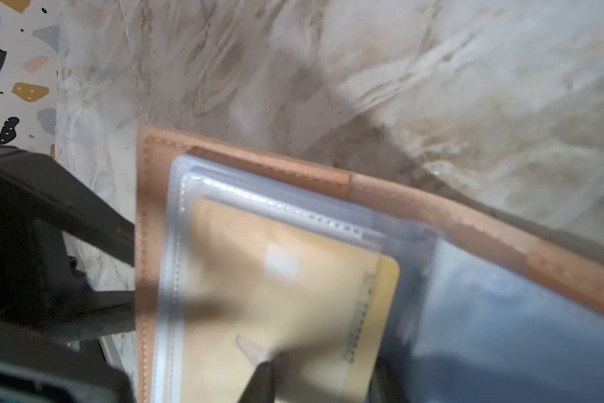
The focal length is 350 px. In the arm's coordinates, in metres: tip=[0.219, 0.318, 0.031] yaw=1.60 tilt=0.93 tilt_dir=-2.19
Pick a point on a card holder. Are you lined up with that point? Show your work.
Card holder: pixel (253, 168)
Spot straight below the gripper: (320, 380)
Offset right in the image ≈ -0.007 m
Offset up in the image ≈ 0.053 m
Image right, in the arm's axes = (cos(yaw), sin(yaw)) = (cos(1.60), sin(1.60)) = (-0.029, 1.000)
Image up, in the arm's axes = (-sin(yaw), cos(yaw)) = (-1.000, -0.029)
Move = offset right × image right + offset up × image up = -0.007 × (-0.029, 1.000) + 0.053 × (-1.000, -0.029) = (-0.053, -0.009) m
Goal = tip + move = (0.219, 0.318) + (-0.053, -0.009) = (0.166, 0.309) m
Distance to move = √((-0.053)² + (-0.009)²) = 0.054 m
Lined up (within 0.02 m)? 0.054 ≥ 0.02, so no
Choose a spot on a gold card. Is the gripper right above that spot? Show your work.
Gold card: pixel (306, 282)
Spot straight below the gripper: (320, 380)
Offset right in the image ≈ 0.005 m, after correcting for the viewing angle (in raw pixels, the point is left of the landing spot)
Offset up in the image ≈ 0.027 m
Image right, in the arm's axes = (cos(yaw), sin(yaw)) = (cos(1.60), sin(1.60)) = (-0.029, 1.000)
Image up, in the arm's axes = (-sin(yaw), cos(yaw)) = (-1.000, -0.029)
Move = offset right × image right + offset up × image up = 0.005 × (-0.029, 1.000) + 0.027 × (-1.000, -0.029) = (-0.027, 0.004) m
Goal = tip + move = (0.219, 0.318) + (-0.027, 0.004) = (0.192, 0.322) m
Distance to move = √((-0.027)² + 0.004²) = 0.027 m
Lined up (within 0.02 m)? 0.027 ≥ 0.02, so no
